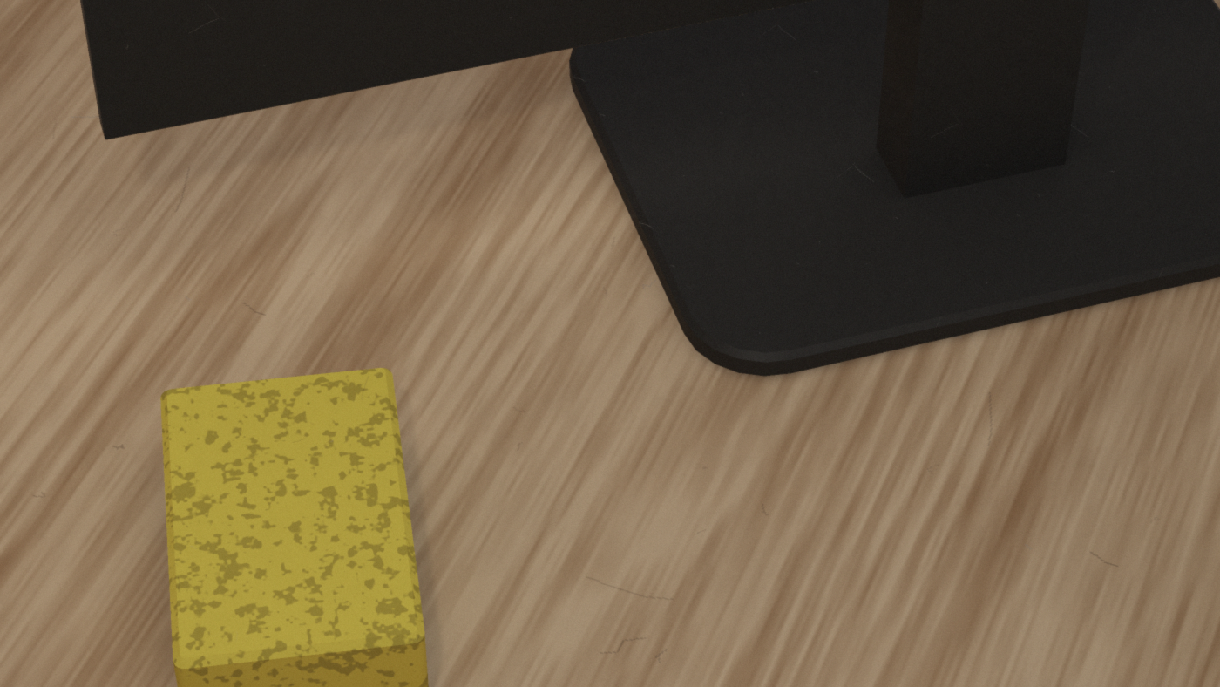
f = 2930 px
What's the camera depth reading for pixel column 273, row 423 (mm)? Just the number. Answer: 825
how far away is pixel column 1093, row 92 from the camera in this shot
Measure in mm. Just the number. Answer: 961
How far away from the viewer does pixel column 371, row 47 sit (mm)? Just the number. Answer: 853
Please tell me the depth of pixel column 713, row 234 as seen from the camera. Measure in mm. Just the number. Answer: 914
How far off is pixel column 890, row 314 from whoever took this picture (mm)? Just the number. Answer: 889
Checking: how far is pixel column 511, row 420 from my camera right now (mm)? Just the number. Answer: 872
what is distance of pixel column 13, row 224 to the camera
Measure in mm. Just the number. Answer: 931
